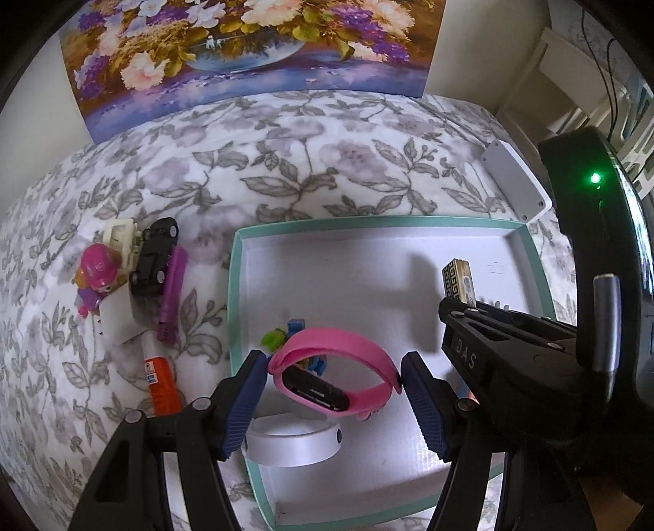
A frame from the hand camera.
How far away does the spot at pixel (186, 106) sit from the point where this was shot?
~26.3 centimetres.

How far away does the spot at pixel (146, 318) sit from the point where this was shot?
~16.7 centimetres.

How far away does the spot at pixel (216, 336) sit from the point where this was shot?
~17.7 centimetres.

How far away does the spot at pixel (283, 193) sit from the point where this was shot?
~22.2 centimetres.

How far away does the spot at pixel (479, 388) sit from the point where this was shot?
~6.6 centimetres.

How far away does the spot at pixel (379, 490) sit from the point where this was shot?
~14.7 centimetres.

